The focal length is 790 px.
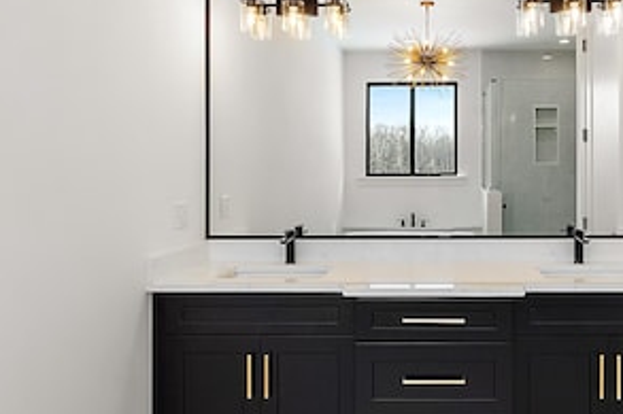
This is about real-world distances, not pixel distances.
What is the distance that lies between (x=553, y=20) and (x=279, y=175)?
4.73 feet

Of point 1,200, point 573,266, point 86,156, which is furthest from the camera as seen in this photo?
point 573,266

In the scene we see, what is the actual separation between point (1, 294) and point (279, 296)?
1213mm

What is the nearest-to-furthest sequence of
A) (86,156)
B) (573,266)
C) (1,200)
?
(1,200), (86,156), (573,266)

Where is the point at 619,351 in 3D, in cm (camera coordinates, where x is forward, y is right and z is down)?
(292, 118, 56)

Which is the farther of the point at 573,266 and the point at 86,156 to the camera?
the point at 573,266

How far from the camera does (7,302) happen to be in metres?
2.13

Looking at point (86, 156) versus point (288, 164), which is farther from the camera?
point (288, 164)

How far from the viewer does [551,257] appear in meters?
3.50

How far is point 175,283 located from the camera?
10.4ft

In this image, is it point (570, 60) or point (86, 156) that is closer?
point (86, 156)

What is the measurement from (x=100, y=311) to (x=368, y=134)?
1.44 m

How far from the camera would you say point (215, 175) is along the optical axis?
3.74 m

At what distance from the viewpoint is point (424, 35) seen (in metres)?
3.55

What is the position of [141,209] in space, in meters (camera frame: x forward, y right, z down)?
(3.06, -0.61, 0.00)

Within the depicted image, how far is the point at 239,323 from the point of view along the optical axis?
10.4 feet

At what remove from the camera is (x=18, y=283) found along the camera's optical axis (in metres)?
2.18

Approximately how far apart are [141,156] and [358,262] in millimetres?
1140

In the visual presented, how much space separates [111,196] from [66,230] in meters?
0.34

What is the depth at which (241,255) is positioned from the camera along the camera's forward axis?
3736mm

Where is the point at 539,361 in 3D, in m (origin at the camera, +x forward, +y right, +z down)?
(2.98, 0.88, 0.60)

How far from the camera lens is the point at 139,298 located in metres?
3.08

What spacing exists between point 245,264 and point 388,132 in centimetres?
88
